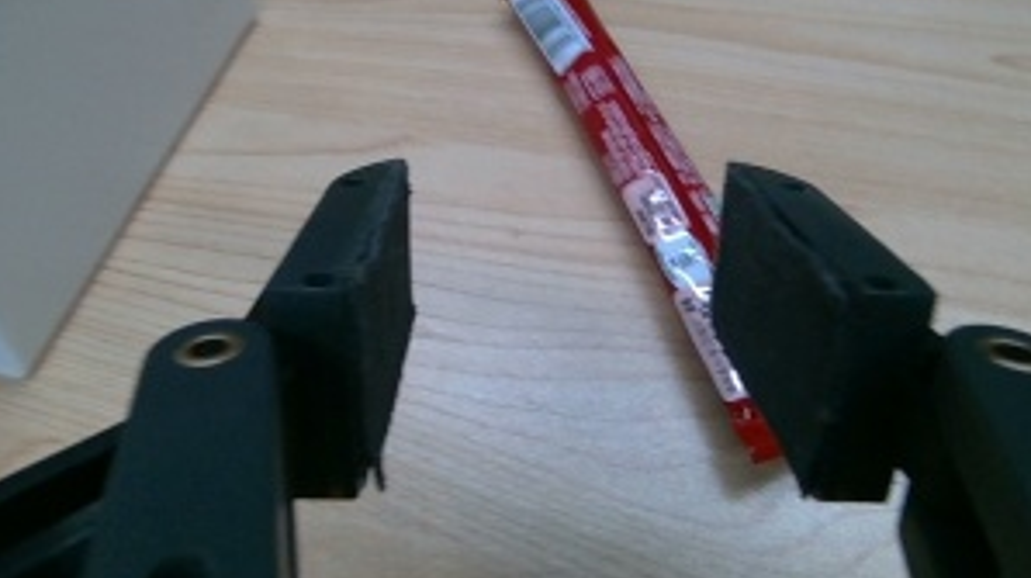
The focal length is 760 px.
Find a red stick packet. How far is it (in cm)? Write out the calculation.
Location: (665, 192)
Edges: (636, 227), (706, 190)
Apparent size = √((706 − 636)² + (227 − 190)²) = 79 px
Real size ≈ 1.9 cm
Depth = focal length × real size ÷ apparent size = 760 × 1.9 ÷ 79 = 18.3 cm
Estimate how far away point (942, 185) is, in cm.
18.6
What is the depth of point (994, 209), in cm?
18.1
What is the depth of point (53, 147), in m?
0.163
